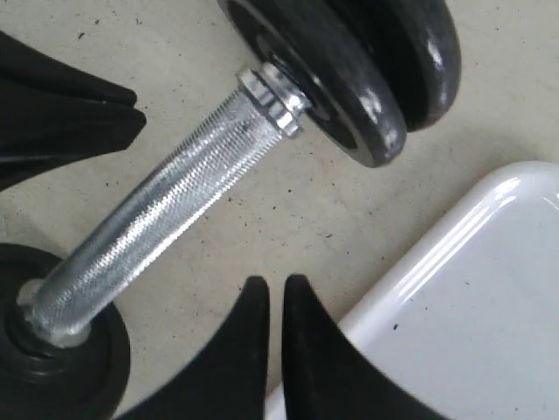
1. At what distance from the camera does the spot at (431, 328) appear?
21.0 centimetres.
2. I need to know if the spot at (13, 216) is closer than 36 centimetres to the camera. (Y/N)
Y.
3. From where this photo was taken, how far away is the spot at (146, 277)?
22.3 centimetres.
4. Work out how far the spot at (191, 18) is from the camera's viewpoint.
21.2 centimetres.
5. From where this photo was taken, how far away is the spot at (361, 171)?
20.9 centimetres.
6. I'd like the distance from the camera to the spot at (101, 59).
21.7 centimetres.
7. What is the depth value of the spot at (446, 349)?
21.0 centimetres.
